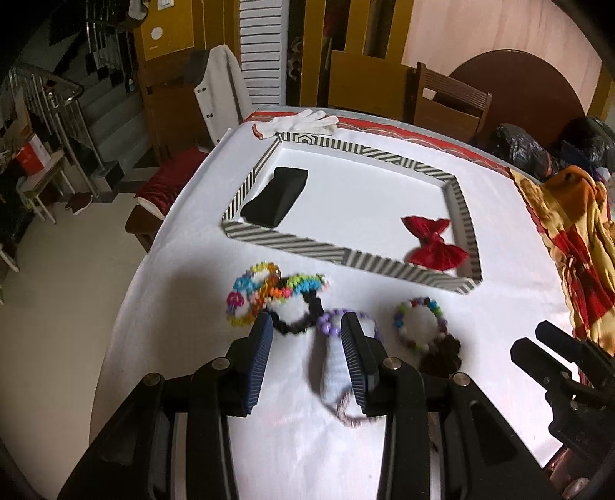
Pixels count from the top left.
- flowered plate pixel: not found
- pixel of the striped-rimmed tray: (346,256)
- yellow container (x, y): not in the image
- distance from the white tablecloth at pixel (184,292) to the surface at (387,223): 28.0 cm
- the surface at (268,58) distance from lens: 74.7 cm
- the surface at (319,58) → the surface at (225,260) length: 98.7 cm
